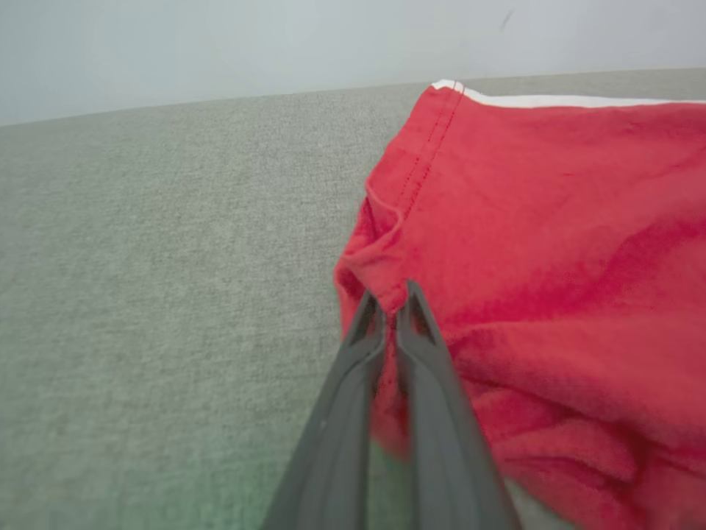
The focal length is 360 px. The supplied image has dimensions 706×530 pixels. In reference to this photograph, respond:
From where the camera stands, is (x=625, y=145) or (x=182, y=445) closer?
(x=182, y=445)

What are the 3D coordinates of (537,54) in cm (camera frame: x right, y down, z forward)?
(21.2, -24.3, 39.5)

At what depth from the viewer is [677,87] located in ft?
0.75

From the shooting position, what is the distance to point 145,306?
0.396 ft

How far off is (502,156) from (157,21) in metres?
0.37

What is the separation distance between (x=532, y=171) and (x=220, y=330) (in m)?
0.14

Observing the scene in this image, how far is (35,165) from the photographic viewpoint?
0.619 feet

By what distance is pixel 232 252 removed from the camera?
0.14 m

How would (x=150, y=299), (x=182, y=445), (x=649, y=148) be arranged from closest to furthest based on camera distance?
(x=182, y=445), (x=150, y=299), (x=649, y=148)

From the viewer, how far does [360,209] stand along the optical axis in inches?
5.70

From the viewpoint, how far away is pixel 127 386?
103 mm

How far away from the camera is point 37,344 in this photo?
11.4cm

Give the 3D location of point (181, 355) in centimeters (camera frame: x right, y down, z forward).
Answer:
(-5.0, 2.7, 10.8)

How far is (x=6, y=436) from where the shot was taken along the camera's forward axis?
9.7 centimetres

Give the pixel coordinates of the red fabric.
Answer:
[615,258]

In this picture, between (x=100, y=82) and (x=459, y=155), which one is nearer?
(x=459, y=155)

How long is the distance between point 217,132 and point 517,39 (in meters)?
0.36

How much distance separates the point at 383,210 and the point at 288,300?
0.05m
